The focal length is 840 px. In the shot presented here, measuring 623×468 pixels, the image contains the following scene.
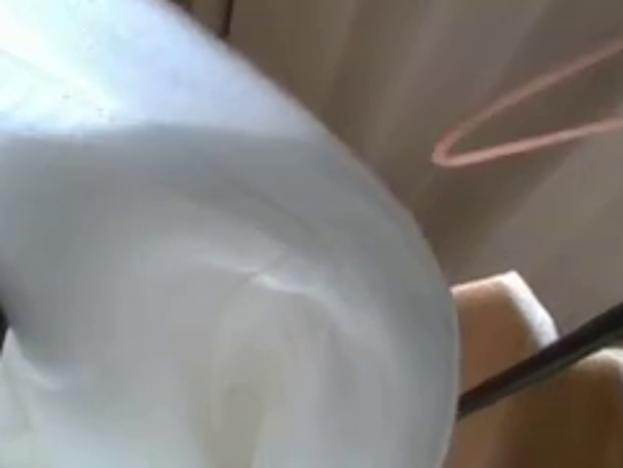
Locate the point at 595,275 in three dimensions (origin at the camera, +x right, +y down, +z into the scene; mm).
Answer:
(378, 55, 1136)

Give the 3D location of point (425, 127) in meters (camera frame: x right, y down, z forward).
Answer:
(0.136, -0.127, 1.011)

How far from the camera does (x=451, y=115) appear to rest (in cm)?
99.2

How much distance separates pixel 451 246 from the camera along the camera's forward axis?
119.5 cm

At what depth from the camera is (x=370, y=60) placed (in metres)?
0.941

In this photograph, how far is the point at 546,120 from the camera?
0.889 metres

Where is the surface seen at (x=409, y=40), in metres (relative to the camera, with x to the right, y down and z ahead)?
(0.099, -0.197, 0.852)

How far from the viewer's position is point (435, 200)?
117.3 centimetres

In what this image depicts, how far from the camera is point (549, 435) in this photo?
4.263 feet

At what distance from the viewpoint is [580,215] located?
1038mm

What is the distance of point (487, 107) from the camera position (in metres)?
0.965

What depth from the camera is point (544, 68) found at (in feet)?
2.806
